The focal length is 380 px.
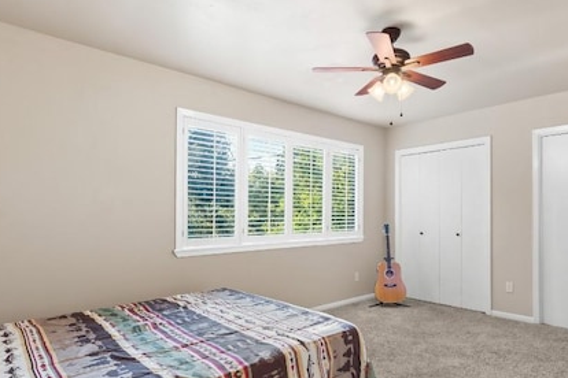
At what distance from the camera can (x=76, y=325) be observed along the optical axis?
243 centimetres

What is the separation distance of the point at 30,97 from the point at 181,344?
83.8 inches

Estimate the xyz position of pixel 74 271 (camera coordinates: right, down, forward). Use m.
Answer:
(-1.55, 0.64, 3.04)

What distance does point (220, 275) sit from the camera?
12.4 ft

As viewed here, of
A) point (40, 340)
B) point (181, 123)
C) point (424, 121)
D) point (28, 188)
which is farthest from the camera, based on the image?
point (424, 121)

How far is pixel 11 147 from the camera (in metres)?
2.89

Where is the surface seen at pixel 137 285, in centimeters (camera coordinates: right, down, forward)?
(-120, 83, 331)

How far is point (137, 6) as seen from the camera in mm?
2590

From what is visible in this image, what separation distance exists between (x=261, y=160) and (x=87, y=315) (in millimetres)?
2207

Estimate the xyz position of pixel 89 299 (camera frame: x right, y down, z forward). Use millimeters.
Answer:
(-1469, 867, 3083)

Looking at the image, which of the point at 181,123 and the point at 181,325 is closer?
the point at 181,325

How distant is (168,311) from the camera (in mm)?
2666

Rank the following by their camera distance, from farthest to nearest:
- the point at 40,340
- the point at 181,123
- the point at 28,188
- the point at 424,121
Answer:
the point at 424,121 → the point at 181,123 → the point at 28,188 → the point at 40,340

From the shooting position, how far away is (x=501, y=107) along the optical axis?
4.27 m

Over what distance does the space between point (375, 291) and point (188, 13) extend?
3.80 m

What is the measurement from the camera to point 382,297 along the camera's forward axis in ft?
15.4

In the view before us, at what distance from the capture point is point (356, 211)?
5.17m

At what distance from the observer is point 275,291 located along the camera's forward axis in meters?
4.16

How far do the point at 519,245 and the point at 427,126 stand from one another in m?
1.96

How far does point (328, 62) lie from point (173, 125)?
148 cm

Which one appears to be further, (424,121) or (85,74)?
(424,121)

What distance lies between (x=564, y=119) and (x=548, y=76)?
2.36ft

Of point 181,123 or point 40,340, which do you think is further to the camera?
point 181,123
